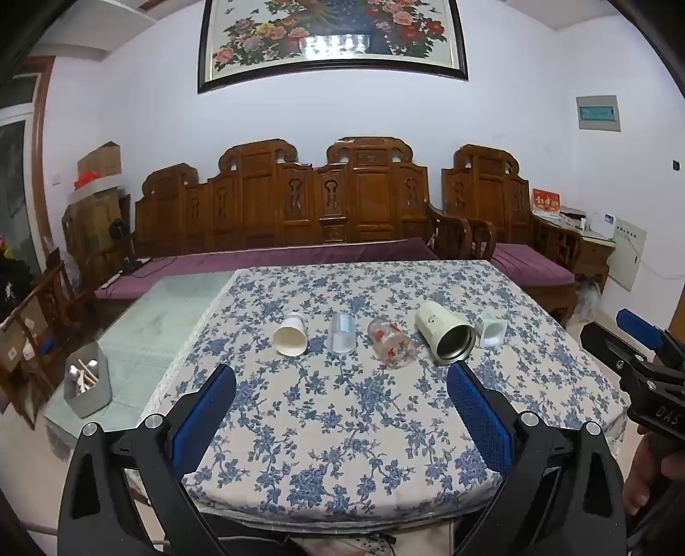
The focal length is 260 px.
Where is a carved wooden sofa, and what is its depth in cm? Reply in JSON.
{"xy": [300, 205], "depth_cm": 152.5}
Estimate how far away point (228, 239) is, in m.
1.572
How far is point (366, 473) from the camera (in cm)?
29.4
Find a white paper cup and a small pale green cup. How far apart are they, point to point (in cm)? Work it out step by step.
White paper cup: pixel (291, 335), depth ≈ 51.1 cm
Small pale green cup: pixel (491, 328), depth ≈ 50.0 cm
Difference in the image plane ≈ 42.3 cm
Depth difference = 51.1 - 50.0 = 1.1 cm
Total distance = √(difference in the image plane² + depth difference²) = √(42.3² + 1.1²) = 42.3 cm
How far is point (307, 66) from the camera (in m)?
1.195
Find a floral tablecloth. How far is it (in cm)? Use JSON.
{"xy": [343, 428], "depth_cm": 36.7}
